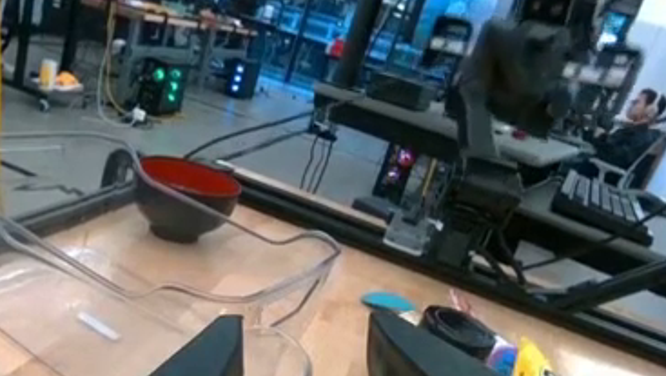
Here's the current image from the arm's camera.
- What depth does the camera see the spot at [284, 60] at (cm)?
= 533.6
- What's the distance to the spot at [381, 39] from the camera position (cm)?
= 124.2
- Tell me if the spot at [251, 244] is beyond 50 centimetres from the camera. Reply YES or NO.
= YES.
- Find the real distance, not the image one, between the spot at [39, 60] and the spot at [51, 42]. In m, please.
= 0.181
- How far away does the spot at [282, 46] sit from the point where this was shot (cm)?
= 530.2
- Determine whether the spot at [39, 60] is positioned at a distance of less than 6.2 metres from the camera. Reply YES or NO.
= YES.
